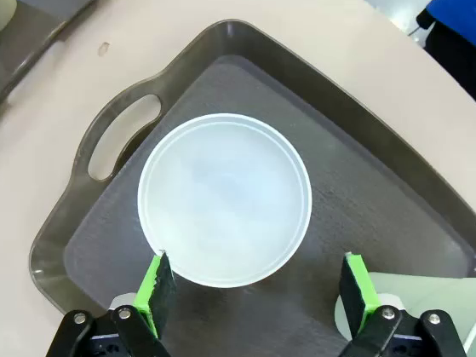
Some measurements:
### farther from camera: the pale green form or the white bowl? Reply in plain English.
the white bowl

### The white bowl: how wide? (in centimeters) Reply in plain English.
11.4 cm, roughly.

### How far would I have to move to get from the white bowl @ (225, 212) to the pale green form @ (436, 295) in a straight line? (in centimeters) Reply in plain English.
Roughly 15.5 cm.

